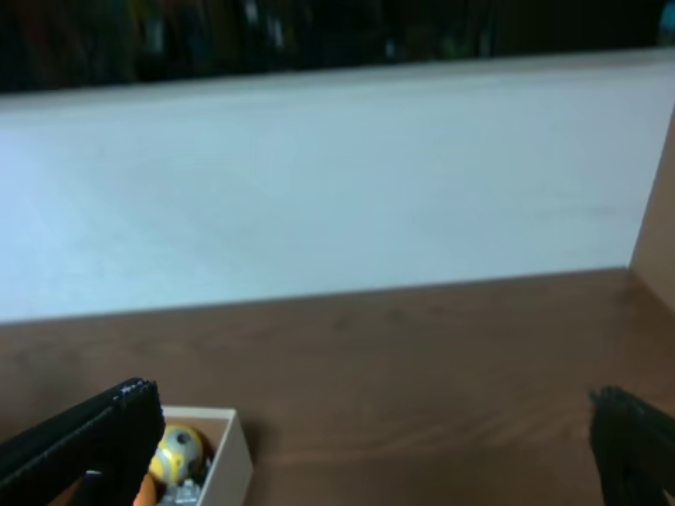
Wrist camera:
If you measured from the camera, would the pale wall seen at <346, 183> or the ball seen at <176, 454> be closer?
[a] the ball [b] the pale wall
a

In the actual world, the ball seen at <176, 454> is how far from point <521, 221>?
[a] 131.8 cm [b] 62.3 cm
b

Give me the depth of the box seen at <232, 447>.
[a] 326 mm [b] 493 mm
b

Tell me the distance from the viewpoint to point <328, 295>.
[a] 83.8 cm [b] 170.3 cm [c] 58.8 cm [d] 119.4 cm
a

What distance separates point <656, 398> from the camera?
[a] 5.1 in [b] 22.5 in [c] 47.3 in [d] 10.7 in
b

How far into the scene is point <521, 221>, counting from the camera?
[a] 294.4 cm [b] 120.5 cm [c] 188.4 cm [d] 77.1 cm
d

